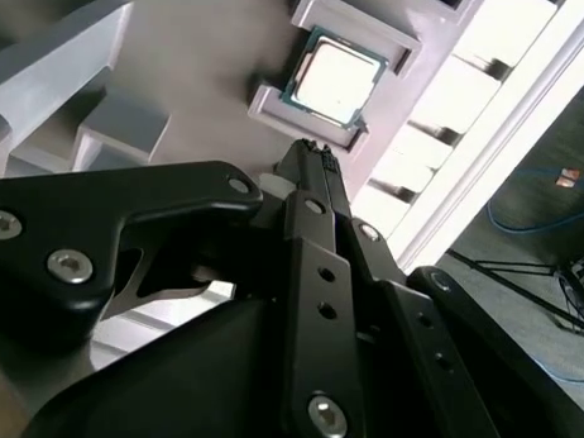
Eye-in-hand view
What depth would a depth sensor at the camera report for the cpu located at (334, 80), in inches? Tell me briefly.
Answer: Approximately 8.9 inches.
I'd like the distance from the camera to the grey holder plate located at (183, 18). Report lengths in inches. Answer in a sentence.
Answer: I'd estimate 8.8 inches.
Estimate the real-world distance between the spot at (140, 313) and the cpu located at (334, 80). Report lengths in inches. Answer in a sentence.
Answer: I'd say 8.1 inches.
